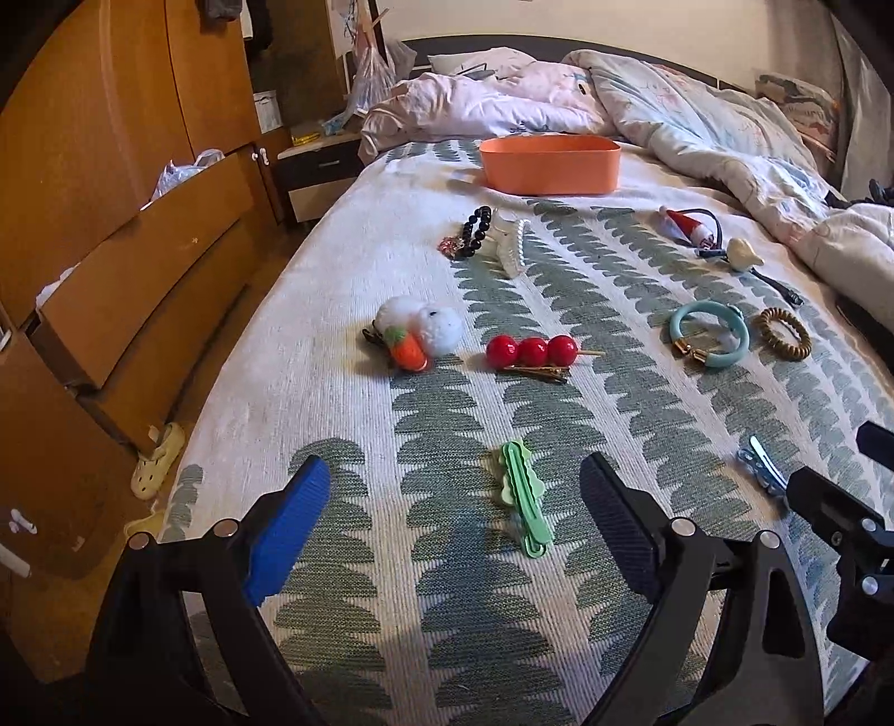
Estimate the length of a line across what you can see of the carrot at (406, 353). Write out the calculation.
Physical size ≈ 2.9 cm
Edges: (391, 326), (417, 371)
Size in the image = sqrt((417 - 391)^2 + (371 - 326)^2) = 52 px
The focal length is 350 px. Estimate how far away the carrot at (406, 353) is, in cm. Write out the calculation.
Distance from the camera = focal length * physical size / size in the image = 350 * 2.9 / 52 = 19.5 cm
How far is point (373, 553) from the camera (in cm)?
13.1
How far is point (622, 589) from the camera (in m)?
0.11
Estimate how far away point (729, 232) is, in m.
0.32
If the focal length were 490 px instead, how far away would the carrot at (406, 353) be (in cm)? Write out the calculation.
Distance from the camera = focal length * physical size / size in the image = 490 * 2.9 / 52 = 27.3 cm
